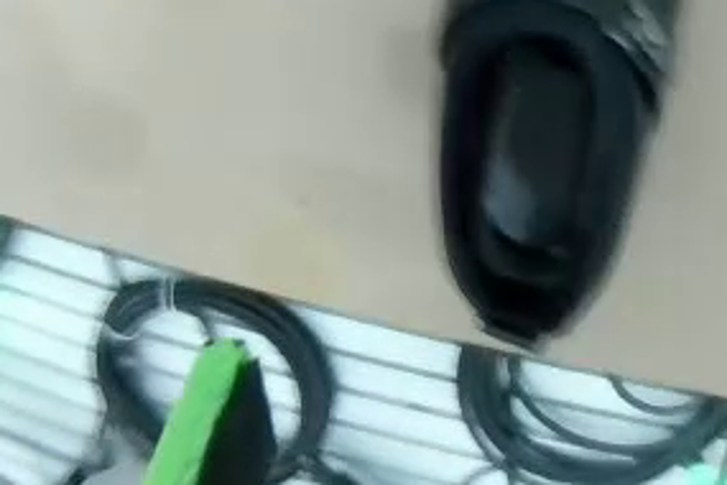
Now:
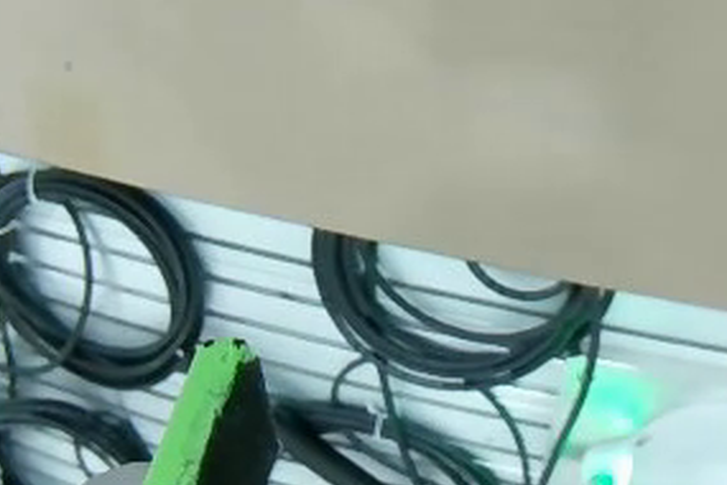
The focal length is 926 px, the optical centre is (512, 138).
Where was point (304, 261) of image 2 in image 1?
[448, 377]
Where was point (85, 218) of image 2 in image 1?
[219, 328]
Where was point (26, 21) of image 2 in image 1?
[258, 153]
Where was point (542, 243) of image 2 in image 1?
out of view
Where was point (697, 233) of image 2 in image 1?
out of view
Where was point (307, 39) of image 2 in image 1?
hidden
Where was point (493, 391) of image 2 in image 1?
out of view
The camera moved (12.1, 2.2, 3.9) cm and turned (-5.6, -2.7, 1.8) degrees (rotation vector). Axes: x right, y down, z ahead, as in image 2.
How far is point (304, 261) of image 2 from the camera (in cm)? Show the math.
Match in image 1: (448, 377)
Lens distortion: small
Corrected for the turn = (448, 377) rotated by (5.6, 2.7, -1.8) degrees = (499, 283)
Parallax in x = 499 - 304 = 195 px
Pixels from centre = 499 - 512 = -13 px
Depth = (focal length × move right - pixels from centre × move ahead) / parallax = (926 × 12.1 - (-13) × 3.9) / 195 = (11204.6 - (-50.7)) / 195 = 11255.3 / 195 = 57.7 cm
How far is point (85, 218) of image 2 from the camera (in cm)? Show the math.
Match in image 1: (219, 328)
Lens distortion: too large to triangulate
Estimated depth ≈ 58.8 cm
